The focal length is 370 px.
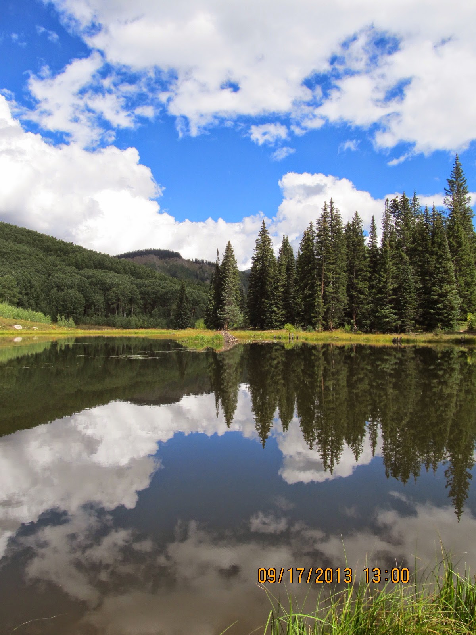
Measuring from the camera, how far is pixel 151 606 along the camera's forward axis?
3.79 meters

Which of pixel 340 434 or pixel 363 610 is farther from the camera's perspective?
pixel 340 434

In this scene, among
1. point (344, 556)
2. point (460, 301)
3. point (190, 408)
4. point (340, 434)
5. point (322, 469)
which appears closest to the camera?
point (344, 556)

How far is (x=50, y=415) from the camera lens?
38.4 feet

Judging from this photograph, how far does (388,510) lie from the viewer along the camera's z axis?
5.75 metres

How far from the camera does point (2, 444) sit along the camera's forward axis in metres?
8.83

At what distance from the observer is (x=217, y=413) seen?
12.2 metres

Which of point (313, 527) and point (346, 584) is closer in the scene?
point (346, 584)

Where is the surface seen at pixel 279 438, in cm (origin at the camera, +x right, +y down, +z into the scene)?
(106, 306, 938)

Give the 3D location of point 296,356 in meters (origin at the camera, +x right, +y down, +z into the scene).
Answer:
(4.63, 3.07, 29.19)

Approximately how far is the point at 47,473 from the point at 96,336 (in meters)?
66.0

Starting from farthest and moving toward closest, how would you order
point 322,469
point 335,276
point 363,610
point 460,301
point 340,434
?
point 335,276 → point 460,301 → point 340,434 → point 322,469 → point 363,610

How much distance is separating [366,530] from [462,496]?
2315 mm

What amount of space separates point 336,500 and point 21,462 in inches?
248

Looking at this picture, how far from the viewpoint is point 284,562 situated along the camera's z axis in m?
4.52

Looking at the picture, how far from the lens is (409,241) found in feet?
206

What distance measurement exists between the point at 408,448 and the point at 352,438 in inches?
50.3

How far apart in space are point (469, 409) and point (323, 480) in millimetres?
7897

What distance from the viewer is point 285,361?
25.6 m

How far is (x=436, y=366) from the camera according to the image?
911 inches

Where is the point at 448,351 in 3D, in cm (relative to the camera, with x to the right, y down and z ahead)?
(1982, 316, 3506)

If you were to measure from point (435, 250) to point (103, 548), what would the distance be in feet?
188

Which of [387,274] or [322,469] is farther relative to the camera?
[387,274]
